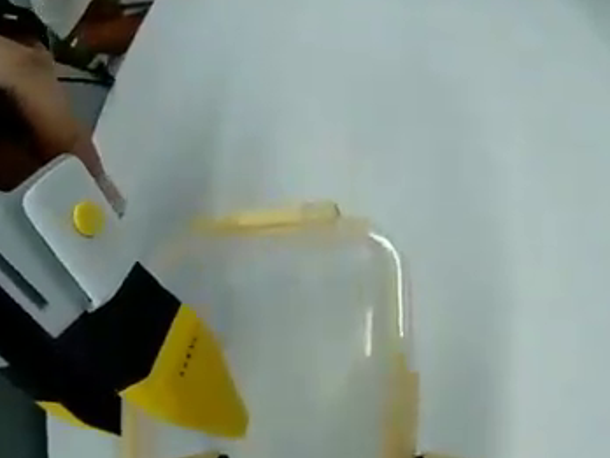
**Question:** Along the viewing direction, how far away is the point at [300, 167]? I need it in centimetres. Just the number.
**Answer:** 23.5

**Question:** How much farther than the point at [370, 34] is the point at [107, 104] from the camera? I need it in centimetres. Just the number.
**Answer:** 6.3

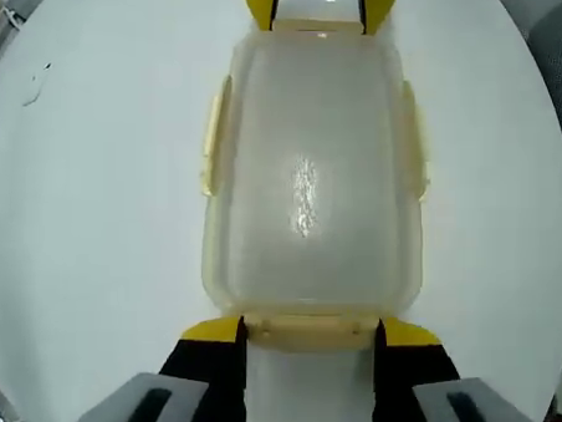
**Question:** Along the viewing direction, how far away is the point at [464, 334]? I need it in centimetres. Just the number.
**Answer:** 11.4

